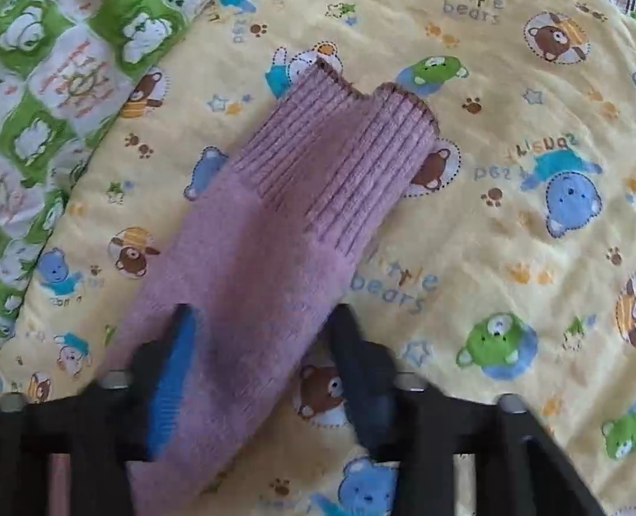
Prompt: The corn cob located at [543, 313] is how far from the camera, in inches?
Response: Not in this picture

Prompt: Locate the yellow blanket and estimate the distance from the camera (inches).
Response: [529, 303], 4.9 inches

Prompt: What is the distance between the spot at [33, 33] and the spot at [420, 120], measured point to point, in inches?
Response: 7.8 inches

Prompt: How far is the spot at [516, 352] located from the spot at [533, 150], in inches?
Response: 3.4 inches

